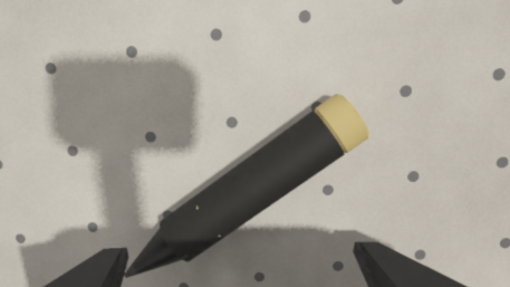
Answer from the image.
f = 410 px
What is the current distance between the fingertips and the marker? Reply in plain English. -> About 22 mm straight-line.
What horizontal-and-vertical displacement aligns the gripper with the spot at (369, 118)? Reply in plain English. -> Move the gripper 44 mm right and 35 mm up.
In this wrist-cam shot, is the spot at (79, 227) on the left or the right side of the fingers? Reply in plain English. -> Going by the photo, left.
